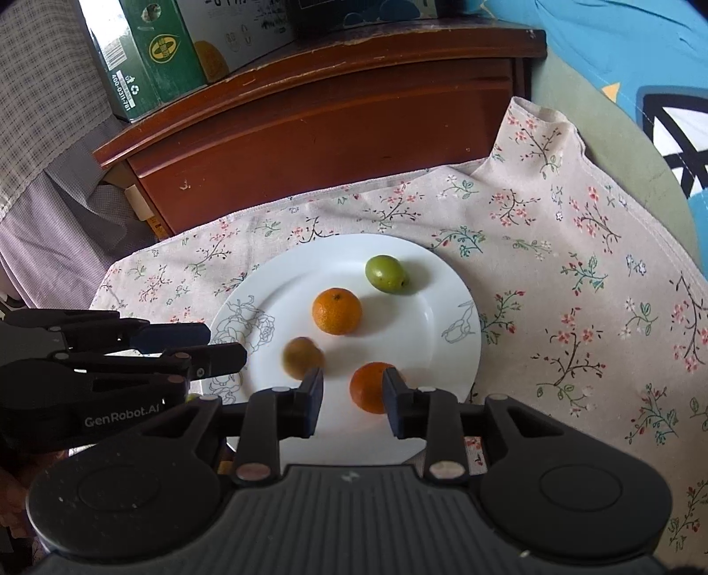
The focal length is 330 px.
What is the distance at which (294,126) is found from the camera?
0.292 metres

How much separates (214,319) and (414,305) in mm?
164

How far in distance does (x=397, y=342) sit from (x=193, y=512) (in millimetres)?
192

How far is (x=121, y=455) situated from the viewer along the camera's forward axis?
0.170 ft

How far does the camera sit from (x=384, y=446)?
173 millimetres

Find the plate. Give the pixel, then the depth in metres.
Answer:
(433, 318), 0.226 metres

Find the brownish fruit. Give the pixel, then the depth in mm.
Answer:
(302, 356), 211 mm

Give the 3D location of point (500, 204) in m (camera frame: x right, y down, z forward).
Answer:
(0.147, -0.091, 0.289)

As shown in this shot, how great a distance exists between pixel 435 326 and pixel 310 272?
119 mm

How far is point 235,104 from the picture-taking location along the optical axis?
10.05 inches

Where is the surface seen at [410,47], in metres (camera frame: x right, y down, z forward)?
(0.052, -0.212, 0.218)

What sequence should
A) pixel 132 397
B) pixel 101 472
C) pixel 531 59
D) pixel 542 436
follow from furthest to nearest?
pixel 531 59, pixel 132 397, pixel 542 436, pixel 101 472

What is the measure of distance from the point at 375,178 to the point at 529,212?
0.546 feet

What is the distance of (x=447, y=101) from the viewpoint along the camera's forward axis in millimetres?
271

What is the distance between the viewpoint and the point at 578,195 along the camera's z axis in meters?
0.203

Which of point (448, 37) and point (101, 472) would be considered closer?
point (101, 472)

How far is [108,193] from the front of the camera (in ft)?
1.503

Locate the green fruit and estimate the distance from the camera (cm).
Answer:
(386,273), 23.8 cm

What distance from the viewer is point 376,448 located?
0.174m

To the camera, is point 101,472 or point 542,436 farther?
point 542,436
